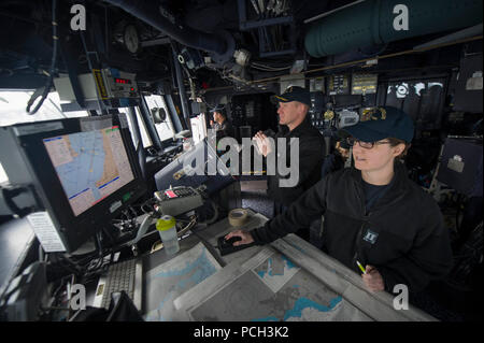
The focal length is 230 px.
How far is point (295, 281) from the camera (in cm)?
68.8
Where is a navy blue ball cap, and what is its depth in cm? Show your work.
Pixel: (382, 125)
Endpoints: (340, 130), (412, 123)
Size in the image = √((412 - 340)² + (130 - 123)²) = 72 px
Physical size ≈ 25.2 cm
Distance = focal length × physical size / size in the image = 230 × 25.2 / 72 = 80.5 cm
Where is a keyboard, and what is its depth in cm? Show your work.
Pixel: (121, 283)
Endpoints: (93, 304), (141, 267)
Size in the image = √((141 - 93)² + (304 - 267)²) = 61 px
Physical size ≈ 19.6 cm
Distance = focal length × physical size / size in the image = 230 × 19.6 / 61 = 73.9 cm
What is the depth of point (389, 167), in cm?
82.9
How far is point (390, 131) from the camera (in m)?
0.78
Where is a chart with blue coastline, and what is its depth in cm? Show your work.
Pixel: (275, 295)
Endpoints: (191, 308), (370, 318)
Size in the image = √((370 - 191)² + (318 - 308)²) = 179 px
Physical size ≈ 50.1 cm
Distance = focal length × physical size / size in the image = 230 × 50.1 / 179 = 64.4 cm
